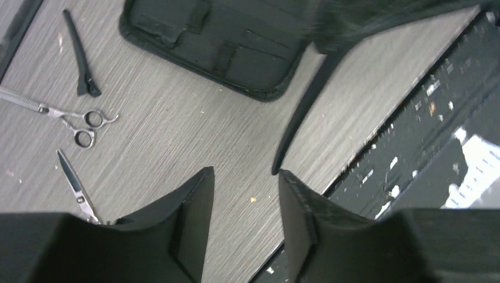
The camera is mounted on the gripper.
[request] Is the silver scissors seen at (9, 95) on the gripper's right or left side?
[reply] left
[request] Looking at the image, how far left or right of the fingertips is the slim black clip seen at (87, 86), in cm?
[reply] left: 19 cm
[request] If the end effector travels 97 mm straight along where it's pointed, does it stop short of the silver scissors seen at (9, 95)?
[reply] yes
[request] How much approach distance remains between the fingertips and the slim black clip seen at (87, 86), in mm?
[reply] around 165 mm
